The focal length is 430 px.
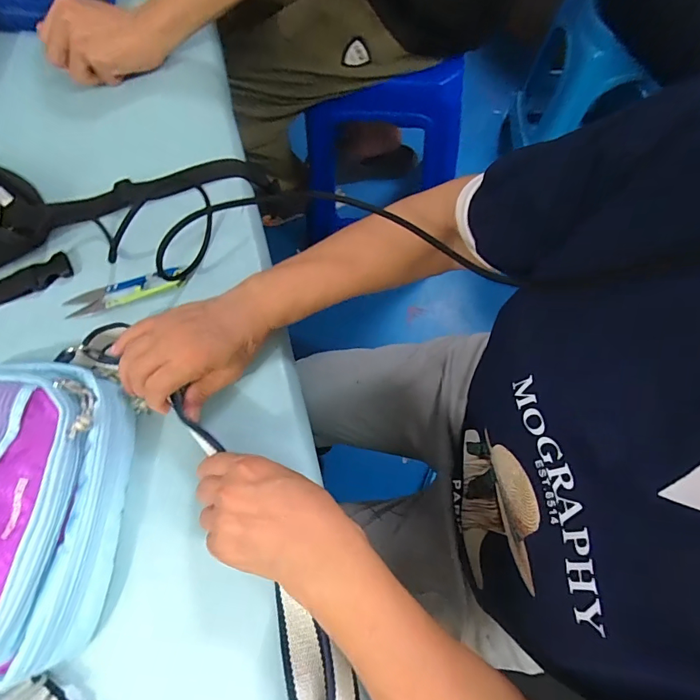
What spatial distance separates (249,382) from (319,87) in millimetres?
605

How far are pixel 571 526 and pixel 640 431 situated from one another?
7.4 cm

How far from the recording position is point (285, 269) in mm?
365

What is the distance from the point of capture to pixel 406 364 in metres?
0.564

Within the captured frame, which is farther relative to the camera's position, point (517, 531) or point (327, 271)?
point (327, 271)

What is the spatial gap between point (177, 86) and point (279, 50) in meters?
0.276

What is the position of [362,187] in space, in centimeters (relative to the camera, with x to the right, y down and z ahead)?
(3.6, -45.4, 121.4)

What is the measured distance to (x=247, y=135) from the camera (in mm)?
832

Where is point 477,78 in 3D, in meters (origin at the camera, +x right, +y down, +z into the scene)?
(0.365, -0.778, 1.244)

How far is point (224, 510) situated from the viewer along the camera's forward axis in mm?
272

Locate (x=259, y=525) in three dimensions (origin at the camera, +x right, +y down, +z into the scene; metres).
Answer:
(-0.056, 0.108, 0.267)

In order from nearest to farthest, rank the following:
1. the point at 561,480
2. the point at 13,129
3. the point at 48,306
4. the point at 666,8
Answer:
the point at 561,480, the point at 48,306, the point at 13,129, the point at 666,8

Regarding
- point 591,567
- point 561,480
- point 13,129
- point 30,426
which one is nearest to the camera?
point 591,567

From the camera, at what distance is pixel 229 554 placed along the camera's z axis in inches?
10.60

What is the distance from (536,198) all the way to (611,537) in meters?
0.210

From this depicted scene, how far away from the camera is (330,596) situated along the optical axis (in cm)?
24.9

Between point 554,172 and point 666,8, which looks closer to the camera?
point 554,172

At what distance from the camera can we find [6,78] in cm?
51.8

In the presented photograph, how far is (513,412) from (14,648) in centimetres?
36.5

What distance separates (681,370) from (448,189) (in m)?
0.234

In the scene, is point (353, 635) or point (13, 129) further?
point (13, 129)

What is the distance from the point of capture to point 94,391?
1.159 feet

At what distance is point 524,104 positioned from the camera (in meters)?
1.376
